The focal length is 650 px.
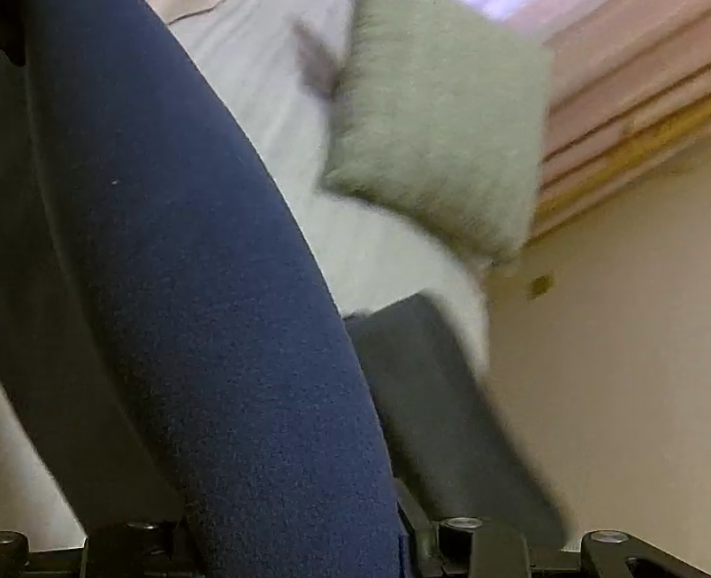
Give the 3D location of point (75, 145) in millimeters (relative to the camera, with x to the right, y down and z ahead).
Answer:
(-53, -28, 116)

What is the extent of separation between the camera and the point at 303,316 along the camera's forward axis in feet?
0.363

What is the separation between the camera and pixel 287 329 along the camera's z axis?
0.108 meters

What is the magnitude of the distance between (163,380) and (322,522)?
0.034 metres

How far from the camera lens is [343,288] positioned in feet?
2.712

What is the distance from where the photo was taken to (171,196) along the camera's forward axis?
0.368 ft

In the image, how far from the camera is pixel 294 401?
0.103 metres

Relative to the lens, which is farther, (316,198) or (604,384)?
(604,384)

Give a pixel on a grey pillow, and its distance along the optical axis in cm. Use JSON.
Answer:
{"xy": [440, 113], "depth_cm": 92.7}

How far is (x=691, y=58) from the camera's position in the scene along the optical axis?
5.755ft

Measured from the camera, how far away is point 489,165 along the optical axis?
974 millimetres

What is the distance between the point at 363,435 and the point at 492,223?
94.2cm

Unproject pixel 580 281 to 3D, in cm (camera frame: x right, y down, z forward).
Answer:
(74.3, -3.4, 208.1)

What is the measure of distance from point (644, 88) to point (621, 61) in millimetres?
120

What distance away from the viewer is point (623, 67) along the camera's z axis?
5.979 feet

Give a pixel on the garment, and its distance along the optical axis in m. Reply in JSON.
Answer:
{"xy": [201, 273], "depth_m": 0.107}

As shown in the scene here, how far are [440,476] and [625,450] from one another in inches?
51.61

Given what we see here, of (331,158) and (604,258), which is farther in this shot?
(604,258)

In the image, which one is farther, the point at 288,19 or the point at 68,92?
the point at 288,19
